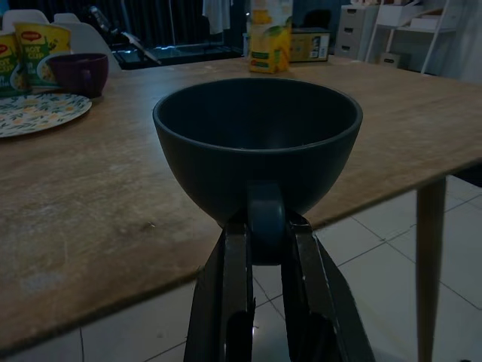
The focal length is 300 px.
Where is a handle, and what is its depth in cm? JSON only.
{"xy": [266, 219], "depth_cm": 9.2}
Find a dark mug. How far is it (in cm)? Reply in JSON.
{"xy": [80, 73], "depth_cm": 48.0}
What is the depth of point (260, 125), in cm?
19.0
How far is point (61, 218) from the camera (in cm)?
24.5
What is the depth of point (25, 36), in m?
0.50
